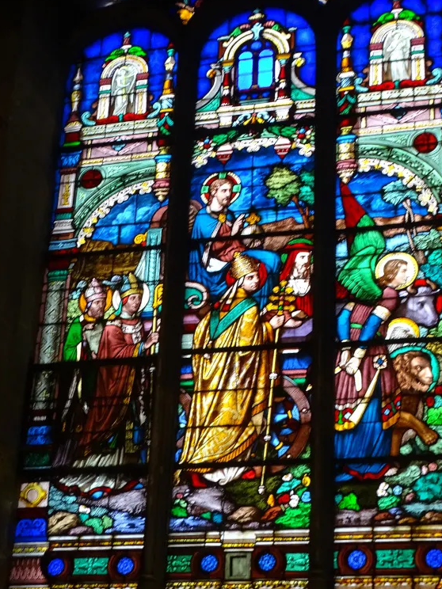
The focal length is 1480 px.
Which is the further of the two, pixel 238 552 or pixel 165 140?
pixel 165 140

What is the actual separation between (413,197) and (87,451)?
99.7 inches

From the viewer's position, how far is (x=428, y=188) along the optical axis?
913 centimetres

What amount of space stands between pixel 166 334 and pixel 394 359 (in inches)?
55.3

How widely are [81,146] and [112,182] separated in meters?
0.42

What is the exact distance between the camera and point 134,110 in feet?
33.1

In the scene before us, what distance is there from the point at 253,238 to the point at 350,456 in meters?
1.62

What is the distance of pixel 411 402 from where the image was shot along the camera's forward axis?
8.46 metres

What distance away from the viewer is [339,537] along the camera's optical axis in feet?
27.0

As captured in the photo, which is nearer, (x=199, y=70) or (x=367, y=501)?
(x=367, y=501)

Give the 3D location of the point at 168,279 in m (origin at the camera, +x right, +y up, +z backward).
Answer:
(-0.33, 0.09, -9.18)

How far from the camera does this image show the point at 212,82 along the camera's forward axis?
32.8 feet

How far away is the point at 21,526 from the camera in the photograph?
8.82 metres

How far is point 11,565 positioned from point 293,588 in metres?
1.72

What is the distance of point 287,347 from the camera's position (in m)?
8.81

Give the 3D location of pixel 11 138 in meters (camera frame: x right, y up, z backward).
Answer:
(-1.36, 1.01, -9.55)

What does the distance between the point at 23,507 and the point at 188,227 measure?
6.71ft

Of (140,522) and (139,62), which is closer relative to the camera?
(140,522)

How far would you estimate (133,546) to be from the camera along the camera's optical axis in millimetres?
8516

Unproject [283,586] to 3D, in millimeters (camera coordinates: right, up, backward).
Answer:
(347, -1610, -8181)

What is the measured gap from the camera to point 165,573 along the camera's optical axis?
27.6ft
